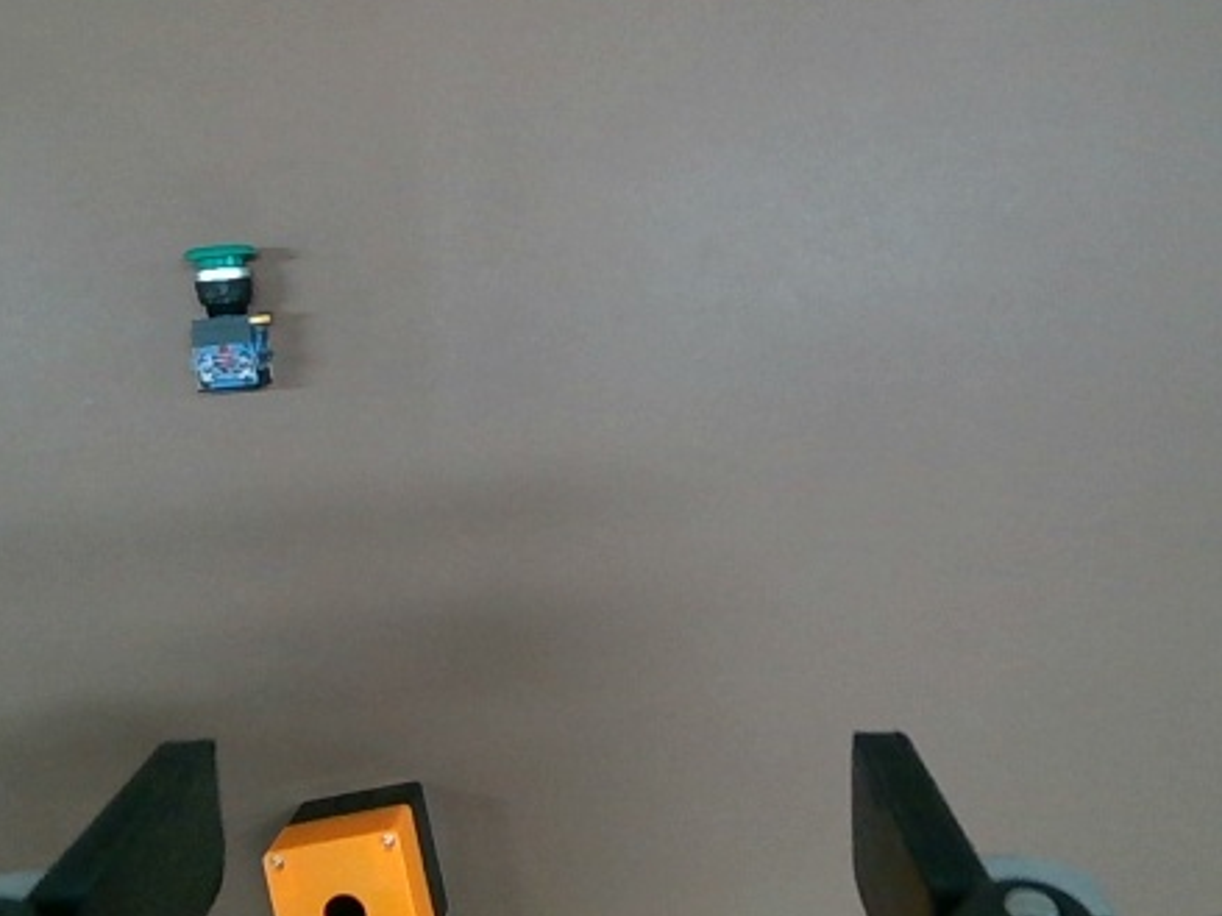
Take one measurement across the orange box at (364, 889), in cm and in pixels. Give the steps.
Actual span ≈ 8.8 cm
Opposite edges: (275, 908), (441, 874)
Apparent span = √((441 − 275)² + (908 − 874)²) = 169 px
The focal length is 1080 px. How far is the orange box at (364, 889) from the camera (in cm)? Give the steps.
Depth = focal length × actual span ÷ apparent span = 1080 × 8.8 ÷ 169 = 56.2 cm
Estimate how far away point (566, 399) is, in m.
0.604
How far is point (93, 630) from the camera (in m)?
0.617
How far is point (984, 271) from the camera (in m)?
0.594
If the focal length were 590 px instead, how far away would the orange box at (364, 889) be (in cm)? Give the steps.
Depth = focal length × actual span ÷ apparent span = 590 × 8.8 ÷ 169 = 30.7 cm
